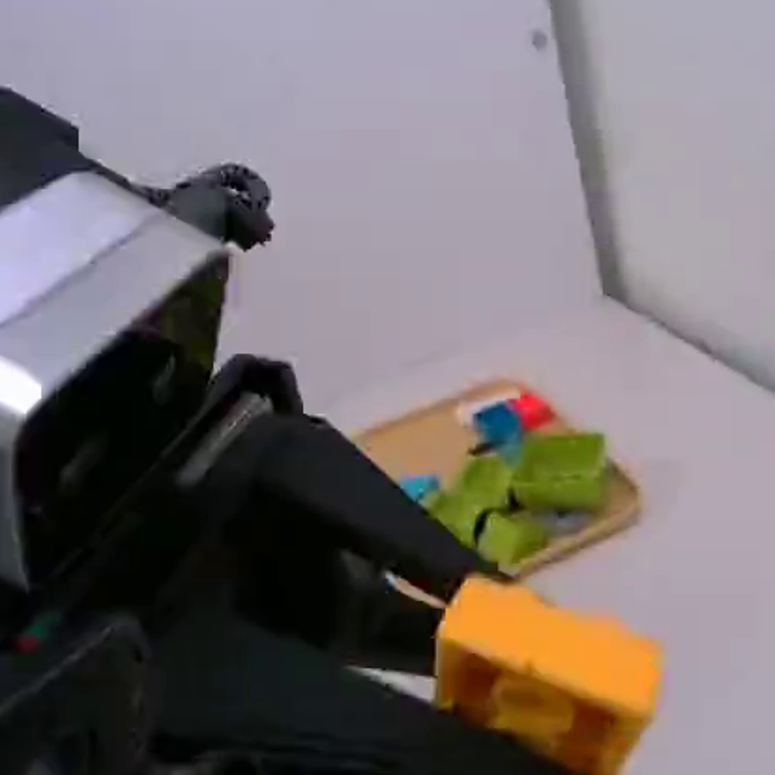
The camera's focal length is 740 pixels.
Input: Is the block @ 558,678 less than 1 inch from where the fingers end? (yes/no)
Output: Yes.
